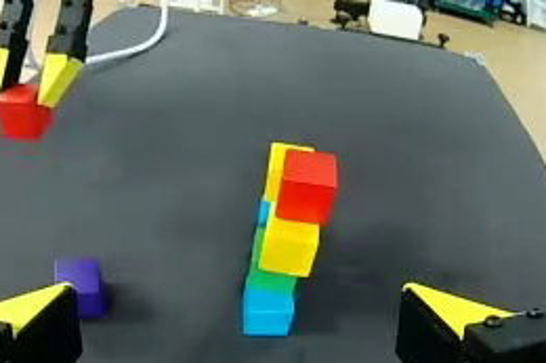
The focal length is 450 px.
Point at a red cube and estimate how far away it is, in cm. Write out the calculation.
Pixel: (309, 183)
Edges: (302, 221), (315, 152)
Size in the image = sqrt((315 - 302)**2 + (221 - 152)**2) = 70 px
True size ~ 3.9 cm
Distance from the camera = focal length * true size / size in the image = 450 * 3.9 / 70 = 25.1 cm
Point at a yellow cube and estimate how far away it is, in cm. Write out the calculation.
Pixel: (290, 246)
Edges: (263, 236), (316, 249)
Size in the image = sqrt((316 - 263)**2 + (249 - 236)**2) = 55 px
True size ~ 3.1 cm
Distance from the camera = focal length * true size / size in the image = 450 * 3.1 / 55 = 25.4 cm
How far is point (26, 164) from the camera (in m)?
0.400
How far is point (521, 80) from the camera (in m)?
2.645
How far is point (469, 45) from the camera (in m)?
3.078
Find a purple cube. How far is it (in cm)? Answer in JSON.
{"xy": [70, 271], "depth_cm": 27.1}
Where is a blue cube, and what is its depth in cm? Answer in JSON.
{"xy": [267, 309], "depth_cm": 26.7}
